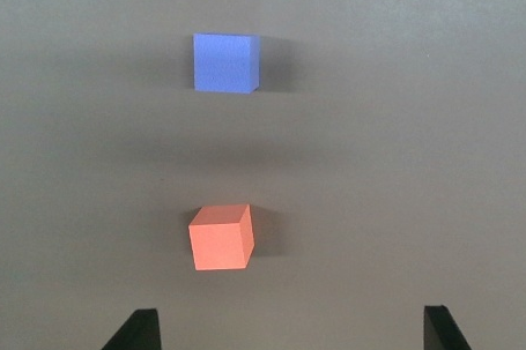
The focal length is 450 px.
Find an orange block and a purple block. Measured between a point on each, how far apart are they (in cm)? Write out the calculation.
Orange block: pixel (222, 236), depth ≈ 52.9 cm
Purple block: pixel (226, 62), depth ≈ 46.9 cm
Difference across the image ≈ 19.4 cm
Depth difference = 52.9 - 46.9 = 6.0 cm
Total distance = √(difference across the image² + depth difference²) = √(19.4² + 6.0²) = 20.3 cm
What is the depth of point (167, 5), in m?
0.512
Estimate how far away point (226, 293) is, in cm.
61.8
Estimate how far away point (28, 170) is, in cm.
57.2
